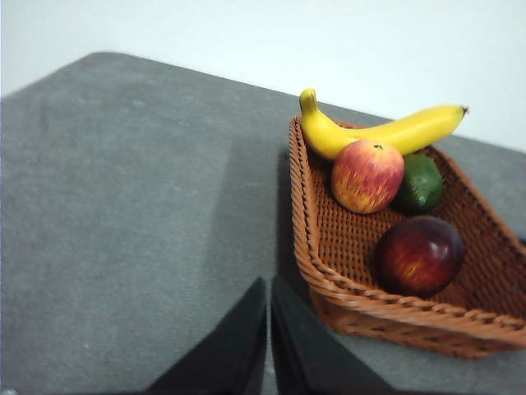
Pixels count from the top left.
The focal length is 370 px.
With 5.1 inches more along my pointing direction, would I still be short of the brown wicker basket seen at (473, 320)?
Answer:
No.
Left or right: where is the brown wicker basket seen at (473, 320) relative to the jaws?
Answer:
right
